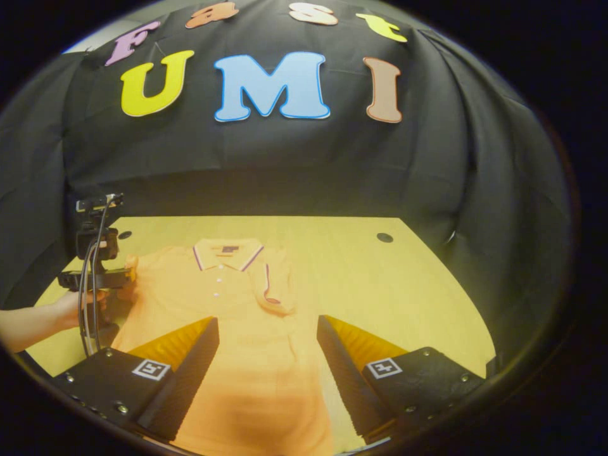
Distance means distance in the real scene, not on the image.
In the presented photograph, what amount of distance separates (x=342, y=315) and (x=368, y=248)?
25.3 centimetres

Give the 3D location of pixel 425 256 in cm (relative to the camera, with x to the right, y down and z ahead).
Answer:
(36.3, 9.0, 51.2)

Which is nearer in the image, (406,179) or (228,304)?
(228,304)

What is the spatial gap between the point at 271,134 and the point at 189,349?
613 mm

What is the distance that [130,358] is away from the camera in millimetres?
48

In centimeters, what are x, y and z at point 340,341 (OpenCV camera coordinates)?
(2.6, 7.9, 10.7)

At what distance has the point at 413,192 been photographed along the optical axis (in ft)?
2.274

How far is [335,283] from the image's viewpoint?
412 millimetres

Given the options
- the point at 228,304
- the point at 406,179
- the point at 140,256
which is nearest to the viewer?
the point at 228,304

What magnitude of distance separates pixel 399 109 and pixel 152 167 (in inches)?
35.09

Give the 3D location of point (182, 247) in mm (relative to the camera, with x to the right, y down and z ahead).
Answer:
(-316, 57, 461)

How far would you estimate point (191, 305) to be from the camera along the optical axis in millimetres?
307

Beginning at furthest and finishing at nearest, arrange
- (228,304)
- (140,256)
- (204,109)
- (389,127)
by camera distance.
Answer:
(389,127)
(204,109)
(140,256)
(228,304)

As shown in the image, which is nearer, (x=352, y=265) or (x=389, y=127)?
(x=352, y=265)

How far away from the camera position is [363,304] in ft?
1.186

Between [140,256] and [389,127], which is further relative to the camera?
[389,127]

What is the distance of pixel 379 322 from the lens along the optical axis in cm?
32.3

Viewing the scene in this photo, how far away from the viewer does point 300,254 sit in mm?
494

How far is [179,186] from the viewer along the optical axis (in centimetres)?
57.6

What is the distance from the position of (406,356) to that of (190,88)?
0.785 m

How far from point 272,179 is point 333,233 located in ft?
0.878

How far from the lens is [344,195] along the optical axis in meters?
0.677

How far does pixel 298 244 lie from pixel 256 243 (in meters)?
0.112
